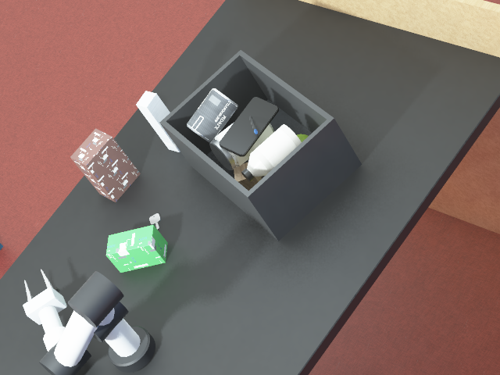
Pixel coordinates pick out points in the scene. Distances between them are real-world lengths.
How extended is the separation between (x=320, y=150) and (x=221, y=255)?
34.2 centimetres

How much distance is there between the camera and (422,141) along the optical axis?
359.7 centimetres

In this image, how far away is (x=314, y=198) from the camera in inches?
141.61

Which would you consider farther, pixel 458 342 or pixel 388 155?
pixel 458 342

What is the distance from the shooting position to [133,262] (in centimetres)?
370.9

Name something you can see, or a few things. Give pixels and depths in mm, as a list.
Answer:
- phone (244,129): 3670 mm

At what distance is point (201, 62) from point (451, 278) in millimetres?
975

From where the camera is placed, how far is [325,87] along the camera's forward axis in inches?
150.94

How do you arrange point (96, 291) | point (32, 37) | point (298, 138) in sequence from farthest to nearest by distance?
point (32, 37)
point (298, 138)
point (96, 291)

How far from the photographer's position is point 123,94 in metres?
5.53

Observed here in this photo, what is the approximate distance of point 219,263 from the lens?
3.63 m

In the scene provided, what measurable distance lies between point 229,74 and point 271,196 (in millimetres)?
400

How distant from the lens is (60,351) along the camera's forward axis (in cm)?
350.5

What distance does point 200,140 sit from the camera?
3.83 meters

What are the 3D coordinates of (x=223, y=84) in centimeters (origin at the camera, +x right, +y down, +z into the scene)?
(-6.2, -24.3, 378.6)

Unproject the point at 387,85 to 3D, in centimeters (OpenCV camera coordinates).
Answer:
(32.3, -23.9, 374.9)

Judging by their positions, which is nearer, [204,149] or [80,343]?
[80,343]

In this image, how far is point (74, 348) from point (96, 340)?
189mm
